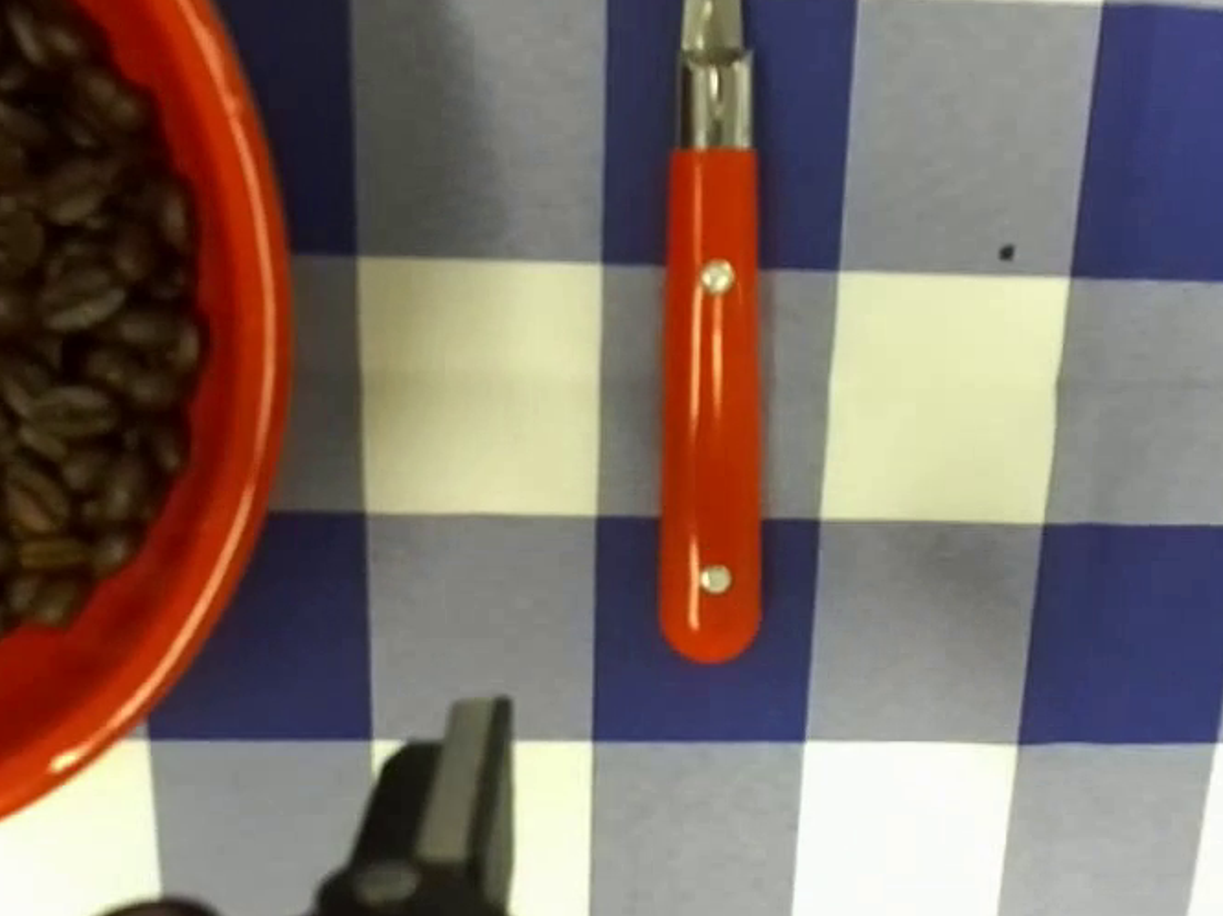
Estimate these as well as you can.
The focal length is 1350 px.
true width of the red handle (cm): 1.6
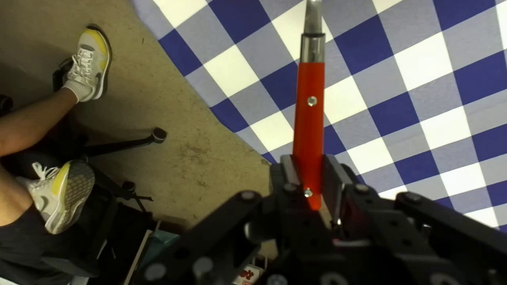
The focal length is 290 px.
true width of the handle (cm): 1.5
